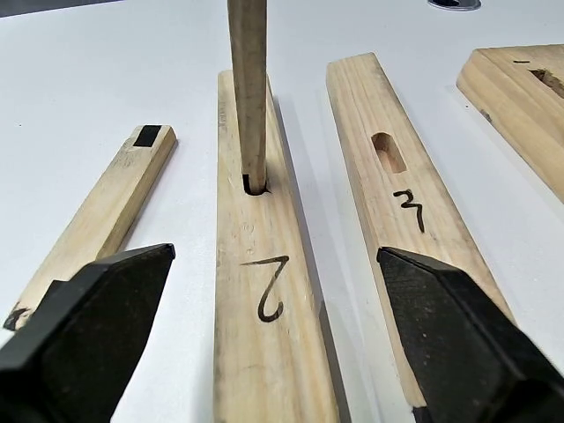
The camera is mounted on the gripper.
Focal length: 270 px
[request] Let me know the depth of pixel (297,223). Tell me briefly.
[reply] About 0.118 meters.
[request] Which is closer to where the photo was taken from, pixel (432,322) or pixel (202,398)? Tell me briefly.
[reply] Pixel (432,322).
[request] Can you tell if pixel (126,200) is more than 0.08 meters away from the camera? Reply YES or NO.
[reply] YES
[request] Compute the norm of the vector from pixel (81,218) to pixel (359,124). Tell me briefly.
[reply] Somewhere around 0.160 meters.
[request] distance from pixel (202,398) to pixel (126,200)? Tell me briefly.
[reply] Best guess: 0.107 meters.
